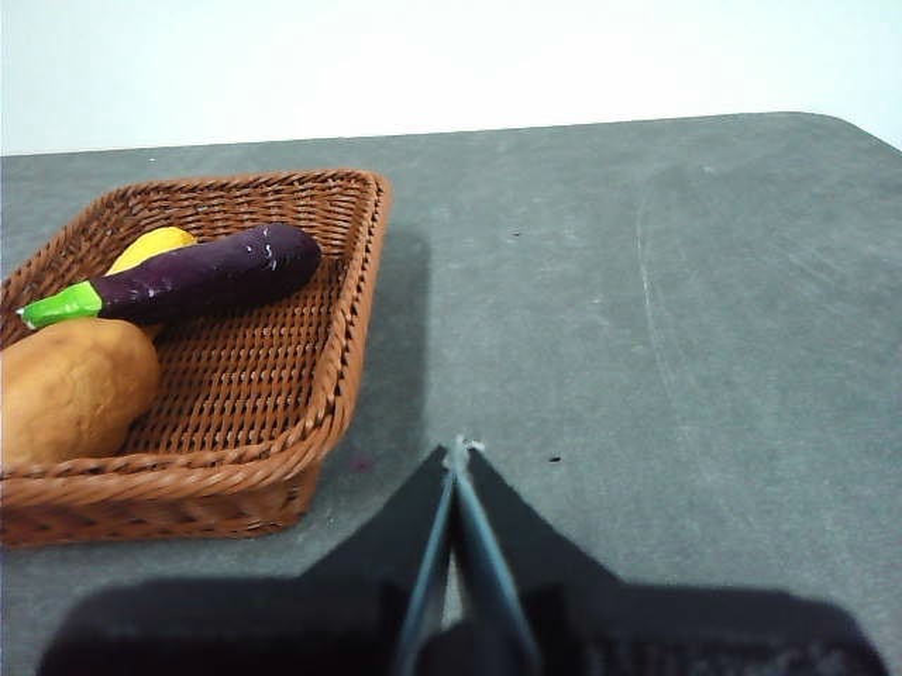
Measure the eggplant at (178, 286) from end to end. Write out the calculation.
Actual size ≈ 16.2 cm
Edges: (35, 327), (318, 248)
Size in pixels = sqrt((318 - 35)^2 + (327 - 248)^2) = 294 px
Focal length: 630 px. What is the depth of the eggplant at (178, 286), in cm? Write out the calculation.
Distance from the camera = focal length * actual size / size in pixels = 630 * 16.2 / 294 = 34.7 cm
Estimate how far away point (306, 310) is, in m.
0.394
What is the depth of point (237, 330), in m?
0.377
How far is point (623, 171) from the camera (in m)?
0.601
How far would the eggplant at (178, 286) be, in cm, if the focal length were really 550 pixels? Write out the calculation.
Distance from the camera = focal length * actual size / size in pixels = 550 * 16.2 / 294 = 30.3 cm
